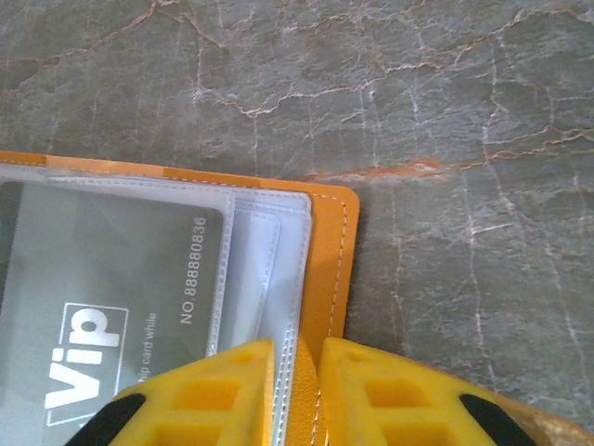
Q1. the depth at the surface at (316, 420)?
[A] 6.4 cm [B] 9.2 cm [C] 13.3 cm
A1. [B] 9.2 cm

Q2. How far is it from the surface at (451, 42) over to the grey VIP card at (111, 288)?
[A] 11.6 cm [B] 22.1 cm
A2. [A] 11.6 cm

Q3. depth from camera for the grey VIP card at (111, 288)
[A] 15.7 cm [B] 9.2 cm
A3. [B] 9.2 cm

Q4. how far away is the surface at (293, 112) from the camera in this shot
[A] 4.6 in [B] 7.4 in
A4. [A] 4.6 in

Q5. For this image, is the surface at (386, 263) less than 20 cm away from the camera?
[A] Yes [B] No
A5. [A] Yes

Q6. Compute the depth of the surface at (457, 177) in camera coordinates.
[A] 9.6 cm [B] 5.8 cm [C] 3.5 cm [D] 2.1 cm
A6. [A] 9.6 cm

